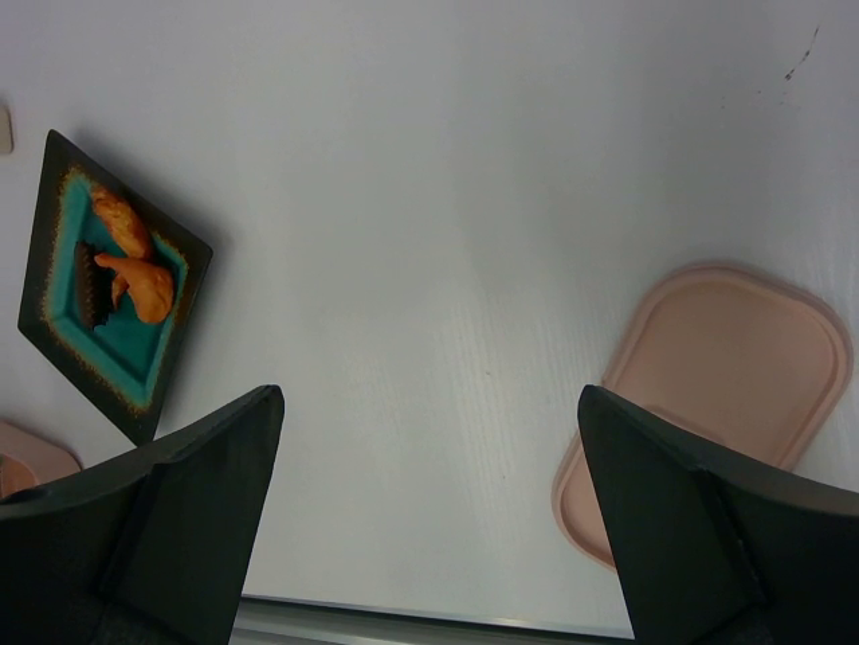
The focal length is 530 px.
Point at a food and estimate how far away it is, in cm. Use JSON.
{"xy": [90, 278], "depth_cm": 43.8}
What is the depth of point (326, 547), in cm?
41.6
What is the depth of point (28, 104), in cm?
48.0
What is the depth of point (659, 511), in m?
0.096
